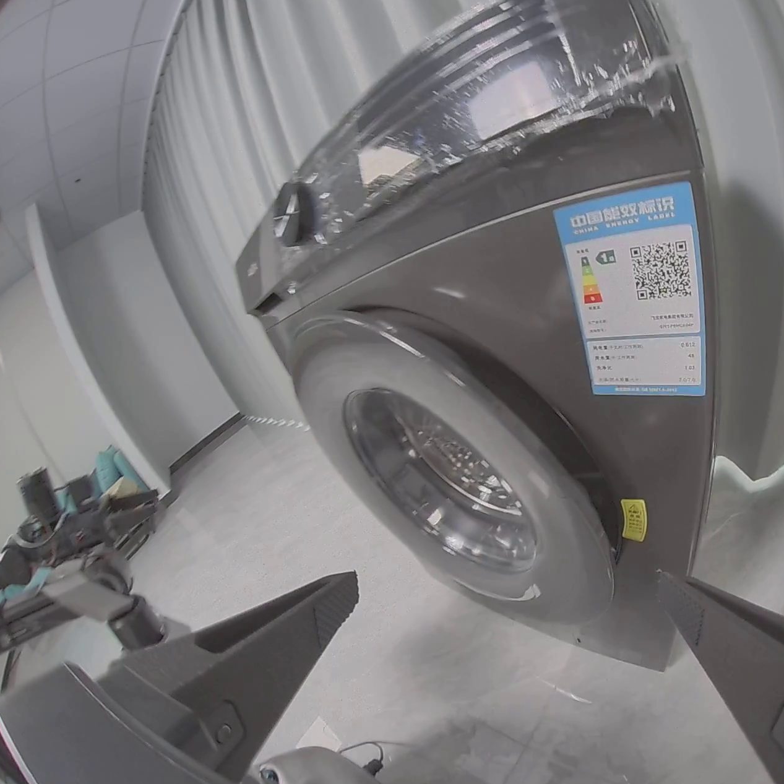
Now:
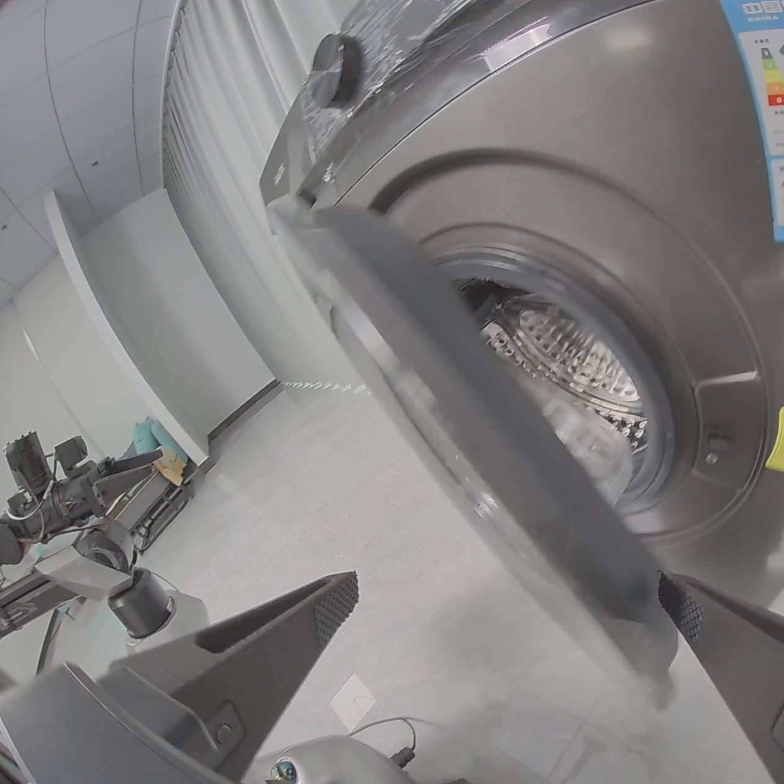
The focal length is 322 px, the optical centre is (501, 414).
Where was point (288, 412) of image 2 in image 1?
[251, 449]
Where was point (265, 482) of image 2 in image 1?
[227, 520]
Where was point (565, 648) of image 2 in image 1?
[508, 679]
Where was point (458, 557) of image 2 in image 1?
[413, 597]
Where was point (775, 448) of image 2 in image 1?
[625, 525]
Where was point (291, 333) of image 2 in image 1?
[258, 370]
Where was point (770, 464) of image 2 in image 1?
[625, 535]
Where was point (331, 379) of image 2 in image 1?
[296, 418]
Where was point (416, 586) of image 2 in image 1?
[374, 625]
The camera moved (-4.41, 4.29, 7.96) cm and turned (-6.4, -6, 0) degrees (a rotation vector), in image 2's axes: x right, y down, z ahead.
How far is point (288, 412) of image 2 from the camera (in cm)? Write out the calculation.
Same point in image 1: (251, 449)
Lens distortion: too large to triangulate
Depth by eye: about 232.2 cm
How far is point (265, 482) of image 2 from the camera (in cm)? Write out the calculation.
Same point in image 1: (227, 520)
Lens distortion: too large to triangulate
Depth by eye: about 151.0 cm
